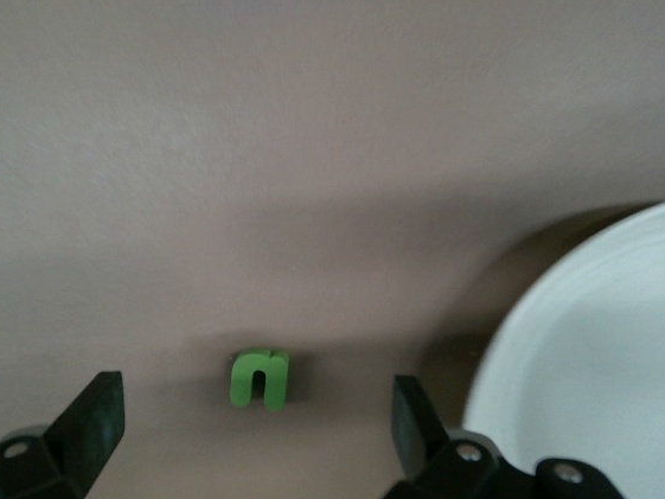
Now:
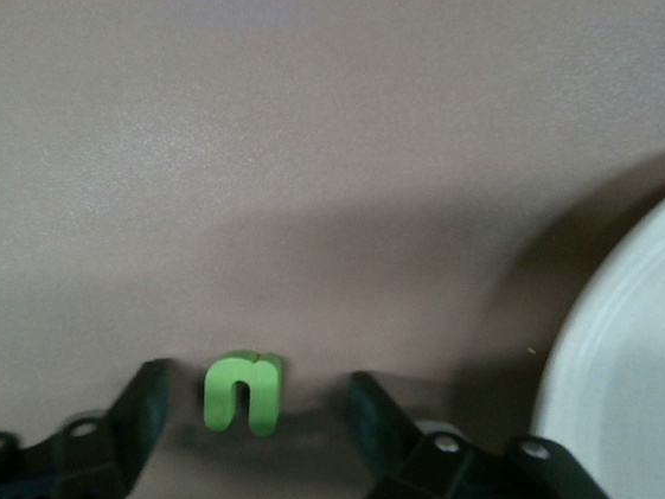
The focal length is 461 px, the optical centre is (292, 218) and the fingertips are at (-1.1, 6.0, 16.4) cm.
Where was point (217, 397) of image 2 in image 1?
[240, 381]
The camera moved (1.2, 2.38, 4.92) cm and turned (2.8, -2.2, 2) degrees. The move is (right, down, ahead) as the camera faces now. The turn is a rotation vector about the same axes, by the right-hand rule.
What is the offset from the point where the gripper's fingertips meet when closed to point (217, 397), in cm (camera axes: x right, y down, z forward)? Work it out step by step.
In image 1: (240, 381)
Lens distortion: small
Corrected for the turn = (240, 381) rotated by (-2.8, 2.2, -2) degrees = (263, 408)
Disparity in x = 263 - 217 = 46 px
Pixels from centre = 263 - 292 = -29 px
Depth = (focal length * move right - pixels from centre * move ahead) / disparity = (461 * 1.2 - (-29) * 4.92) / 46 = (553.2 - (-142.68)) / 46 = 695.88 / 46 = 15.1 cm
Right of the camera = (x - centre x) * depth / focal length = (217 - 292) * 15.1 / 461 = -2.5 cm
Down from the camera = (y - centre y) * depth / focal length = (397 - 218) * 15.1 / 461 = 5.9 cm
From the fingertips = (right, down, depth) - fingertips = (-2.5, 5.9, 15.1) - (-1.1, 6.0, 16.4) = (-1.4, -0.1, -1.3) cm
Between the fingers? yes
